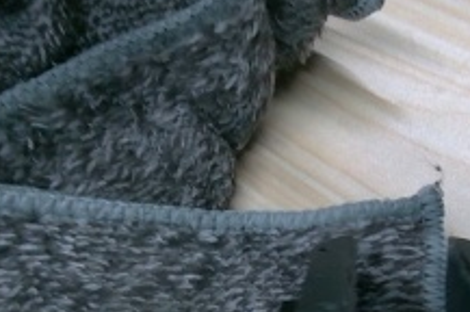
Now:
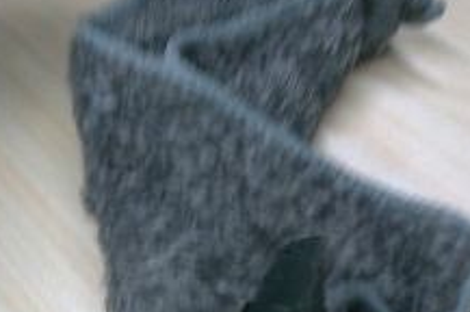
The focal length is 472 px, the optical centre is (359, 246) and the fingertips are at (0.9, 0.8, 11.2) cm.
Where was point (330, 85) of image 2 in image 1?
[242, 132]
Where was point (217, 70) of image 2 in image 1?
[72, 140]
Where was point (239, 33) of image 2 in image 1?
[93, 74]
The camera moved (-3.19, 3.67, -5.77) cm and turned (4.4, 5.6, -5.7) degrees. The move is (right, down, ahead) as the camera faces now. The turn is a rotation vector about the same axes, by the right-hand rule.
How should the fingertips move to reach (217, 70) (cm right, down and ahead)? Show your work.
Match in image 1: (72, 140)
Lens distortion: small
Without the rotation = (72, 140) rotated by (-4.4, -5.6, 5.7) degrees = (22, 140)
Shift in x = 22 - 217 = -195 px
Pixels from centre = 22 - 359 = -337 px
Depth = (focal length * move right - pixels from centre * move ahead) / shift = (472 * (-3.19) - (-337) * (-5.77)) / (-195) = (-1505.68 - 1944.49) / (-195) = -3450.17 / (-195) = 17.7 cm
Right of the camera = (x - centre x) * depth / focal length = (217 - 359) * 17.7 / 472 = -5.3 cm
Down from the camera = (y - centre y) * depth / focal length = (70 - 246) * 17.7 / 472 = -6.6 cm
From the fingertips = (right, down, depth) - fingertips = (-5.3, -6.6, 17.7) - (0.9, 0.8, 11.2) = (-6.2, -7.4, 6.5) cm
Between the fingers? no
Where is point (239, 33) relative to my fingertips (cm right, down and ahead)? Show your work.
Match in image 1: (93, 74)
Lens distortion: small
Without the rotation = (93, 74) rotated by (-4.4, -5.6, 5.7) degrees = (55, 77)
Shift in x = 55 - 239 = -184 px
Pixels from centre = 55 - 359 = -304 px
Depth = (focal length * move right - pixels from centre * move ahead) / shift = (472 * (-3.19) - (-304) * (-5.77)) / (-184) = (-1505.68 - 1754.08) / (-184) = -3259.76 / (-184) = 17.7 cm
Right of the camera = (x - centre x) * depth / focal length = (239 - 359) * 17.7 / 472 = -4.5 cm
Down from the camera = (y - centre y) * depth / focal length = (33 - 246) * 17.7 / 472 = -8.0 cm
From the fingertips = (right, down, depth) - fingertips = (-4.5, -8.0, 17.7) - (0.9, 0.8, 11.2) = (-5.4, -8.8, 6.5) cm
Between the fingers? no
